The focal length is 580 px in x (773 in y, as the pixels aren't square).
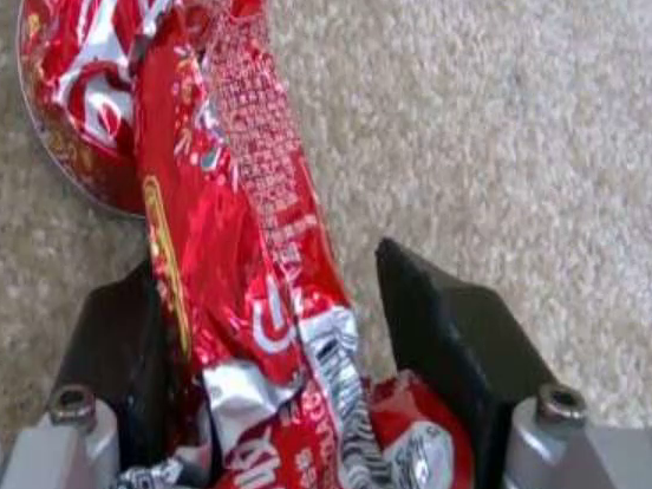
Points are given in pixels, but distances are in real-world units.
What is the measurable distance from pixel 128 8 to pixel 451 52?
5.44 inches

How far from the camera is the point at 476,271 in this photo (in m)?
0.179

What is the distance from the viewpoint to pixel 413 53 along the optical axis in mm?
207

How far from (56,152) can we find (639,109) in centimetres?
25.4

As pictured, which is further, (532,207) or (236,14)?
(532,207)

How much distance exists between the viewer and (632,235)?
23.2 cm

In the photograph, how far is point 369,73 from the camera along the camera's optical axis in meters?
0.190

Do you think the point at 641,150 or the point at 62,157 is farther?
the point at 641,150

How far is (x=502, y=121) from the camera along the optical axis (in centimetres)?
21.8

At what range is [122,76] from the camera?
109 millimetres

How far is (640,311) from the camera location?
21.5 cm

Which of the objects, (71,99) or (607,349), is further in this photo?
(607,349)

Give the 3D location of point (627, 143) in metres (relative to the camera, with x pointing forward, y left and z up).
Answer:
(0.260, -0.121, 0.030)

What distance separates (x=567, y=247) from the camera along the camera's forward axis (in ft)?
0.683

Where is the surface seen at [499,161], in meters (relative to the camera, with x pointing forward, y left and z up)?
(0.208, -0.057, 0.021)

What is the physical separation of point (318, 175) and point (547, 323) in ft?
0.264

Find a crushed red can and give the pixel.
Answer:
[230,336]

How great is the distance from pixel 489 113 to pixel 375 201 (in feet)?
0.226
